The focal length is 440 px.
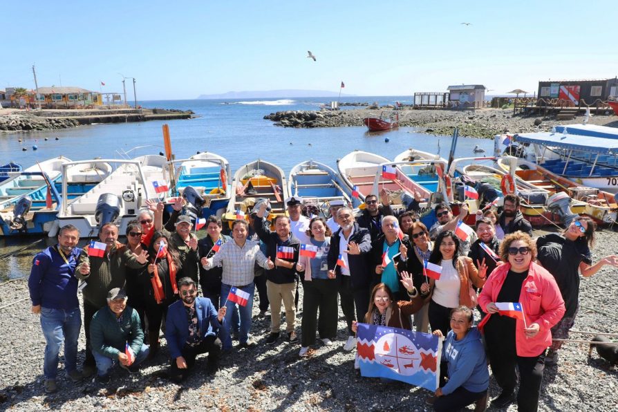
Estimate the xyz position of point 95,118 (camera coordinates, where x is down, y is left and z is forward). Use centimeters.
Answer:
(-1492, 3651, 7462)

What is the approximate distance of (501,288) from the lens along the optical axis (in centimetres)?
403

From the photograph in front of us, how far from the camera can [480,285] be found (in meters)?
4.62

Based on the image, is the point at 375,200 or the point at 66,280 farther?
the point at 375,200

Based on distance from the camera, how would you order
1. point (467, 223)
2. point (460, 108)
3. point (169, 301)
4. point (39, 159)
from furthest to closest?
point (460, 108) > point (39, 159) > point (467, 223) > point (169, 301)

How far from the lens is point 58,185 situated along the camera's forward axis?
16.7m

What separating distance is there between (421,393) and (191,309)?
2.71m

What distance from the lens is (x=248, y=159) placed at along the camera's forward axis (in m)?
37.4

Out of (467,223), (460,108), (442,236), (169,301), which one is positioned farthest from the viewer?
(460,108)

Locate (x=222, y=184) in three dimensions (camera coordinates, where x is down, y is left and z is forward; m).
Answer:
(-0.71, 2.88, 14.66)

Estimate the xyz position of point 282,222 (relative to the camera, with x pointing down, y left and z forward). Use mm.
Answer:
(218, 342, 5617)

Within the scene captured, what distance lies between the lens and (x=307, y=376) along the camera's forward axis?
5.13 meters

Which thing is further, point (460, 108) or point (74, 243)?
point (460, 108)

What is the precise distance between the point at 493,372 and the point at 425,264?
4.15 feet

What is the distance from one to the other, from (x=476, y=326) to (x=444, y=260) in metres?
0.72

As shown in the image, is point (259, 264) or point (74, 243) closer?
point (74, 243)

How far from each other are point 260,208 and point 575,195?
11383 millimetres

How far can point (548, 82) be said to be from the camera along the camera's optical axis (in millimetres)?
51750

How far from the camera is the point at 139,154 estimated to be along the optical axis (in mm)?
41562

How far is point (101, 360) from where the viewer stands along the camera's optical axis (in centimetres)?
493

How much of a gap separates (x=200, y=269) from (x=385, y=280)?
2462 millimetres

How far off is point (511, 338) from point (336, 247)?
2.13m

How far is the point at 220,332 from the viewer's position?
212 inches
